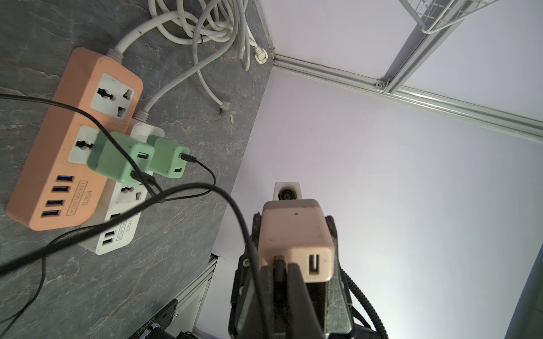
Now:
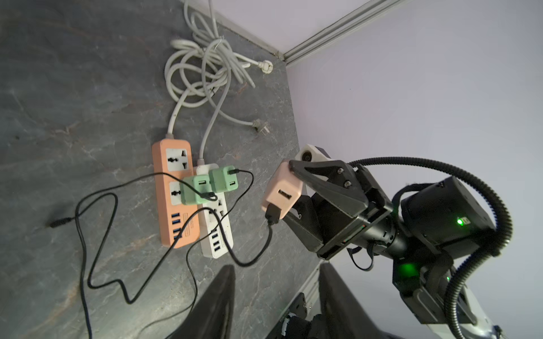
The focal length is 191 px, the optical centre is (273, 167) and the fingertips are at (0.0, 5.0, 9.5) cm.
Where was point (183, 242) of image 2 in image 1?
[56, 222]
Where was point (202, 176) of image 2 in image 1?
[145, 145]
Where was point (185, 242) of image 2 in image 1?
[60, 224]
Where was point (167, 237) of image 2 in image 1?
[27, 205]
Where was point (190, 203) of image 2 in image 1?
[105, 174]
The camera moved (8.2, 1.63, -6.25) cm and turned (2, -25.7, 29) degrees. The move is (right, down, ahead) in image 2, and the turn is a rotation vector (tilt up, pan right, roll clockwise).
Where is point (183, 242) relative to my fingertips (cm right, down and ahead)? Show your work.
Match in image 1: (56, 222)
Lens distortion: small
Without the rotation = (56, 222) rotated by (-2, 25.7, -29) degrees = (225, 270)
Parallax in x = 225 - 183 = 42 px
Pixels from centre = 225 - 273 = -48 px
Depth = (focal length × move right - pixels from centre × move ahead) / parallax = (191 × 8.2 - (-48) × (-6.25)) / 42 = (1566.2 - 300) / 42 = 1266.2 / 42 = 30.1 cm
Right of the camera ≈ -14.3 cm
Down from the camera ≈ 11.1 cm
Offset = (right, down, depth) - fingertips = (-14.3, 11.1, 30.1) - (0.0, 5.0, 9.5) = (-14.3, 6.1, 20.6) cm
Between the fingers? no
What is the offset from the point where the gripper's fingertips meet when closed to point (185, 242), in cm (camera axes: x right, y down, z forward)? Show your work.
Match in image 1: (60, 224)
Lens distortion: small
Without the rotation = (60, 224) rotated by (-2, 25.7, -29) degrees = (228, 271)
Parallax in x = 228 - 185 = 43 px
Pixels from centre = 228 - 273 = -45 px
Depth = (focal length × move right - pixels from centre × move ahead) / parallax = (191 × 8.2 - (-45) × (-6.25)) / 43 = (1566.2 - 281.25) / 43 = 1284.95 / 43 = 29.9 cm
Right of the camera ≈ -13.8 cm
Down from the camera ≈ 11.1 cm
Offset = (right, down, depth) - fingertips = (-13.8, 11.1, 29.9) - (0.0, 5.0, 9.5) = (-13.8, 6.1, 20.4) cm
Between the fingers? no
